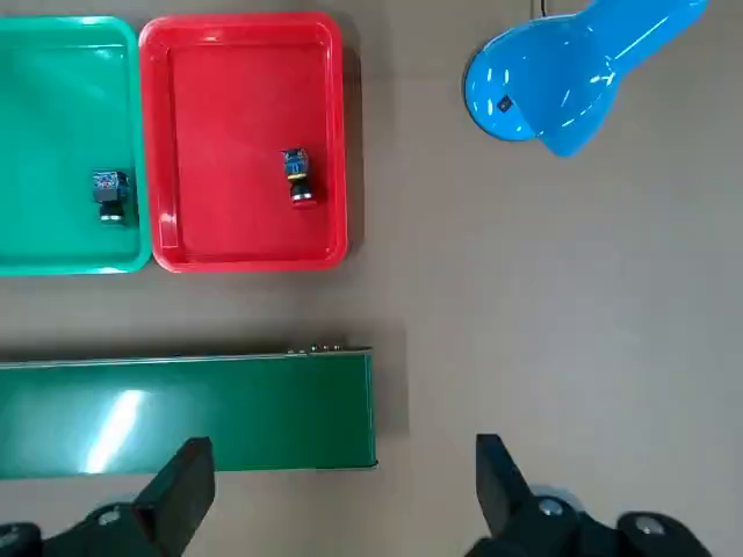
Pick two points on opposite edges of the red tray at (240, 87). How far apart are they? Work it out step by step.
Actual size ~ 26.1 cm
Edges: (146, 145), (343, 139)
Size in pixels = sqrt((343 - 146)**2 + (145 - 139)**2) = 197 px
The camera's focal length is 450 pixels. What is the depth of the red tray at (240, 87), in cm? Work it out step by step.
Distance = focal length * actual size / size in pixels = 450 * 26.1 / 197 = 59.6 cm
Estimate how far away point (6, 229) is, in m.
0.627
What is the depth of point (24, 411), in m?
0.581
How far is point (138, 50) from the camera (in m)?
0.579
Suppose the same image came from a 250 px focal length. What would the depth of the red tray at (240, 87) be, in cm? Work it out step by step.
Distance = focal length * actual size / size in pixels = 250 * 26.1 / 197 = 33.1 cm
